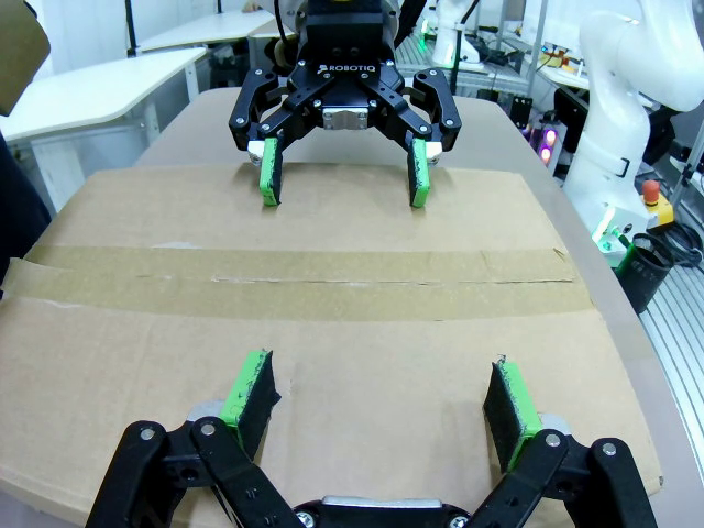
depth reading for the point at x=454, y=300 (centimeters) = 18.8
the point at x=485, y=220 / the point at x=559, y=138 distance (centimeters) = 205.4
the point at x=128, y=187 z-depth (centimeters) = 25.1
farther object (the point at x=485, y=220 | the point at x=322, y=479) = point at x=485, y=220
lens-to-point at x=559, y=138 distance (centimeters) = 187.4
